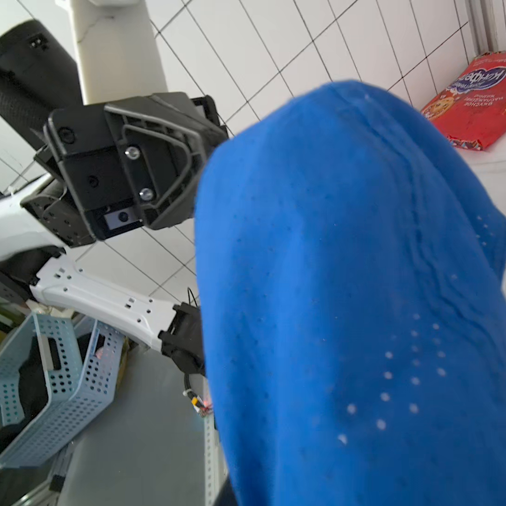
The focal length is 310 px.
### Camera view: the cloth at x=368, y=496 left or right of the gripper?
Right for the cloth at x=368, y=496.

